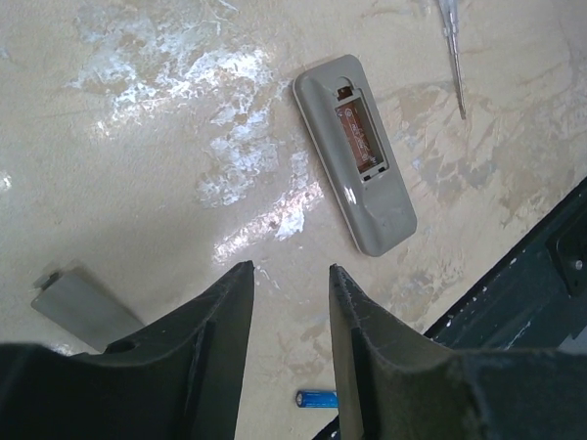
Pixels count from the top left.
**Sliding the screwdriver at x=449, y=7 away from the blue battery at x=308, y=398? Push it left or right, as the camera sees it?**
Right

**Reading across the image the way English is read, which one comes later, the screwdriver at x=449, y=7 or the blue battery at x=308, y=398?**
The screwdriver

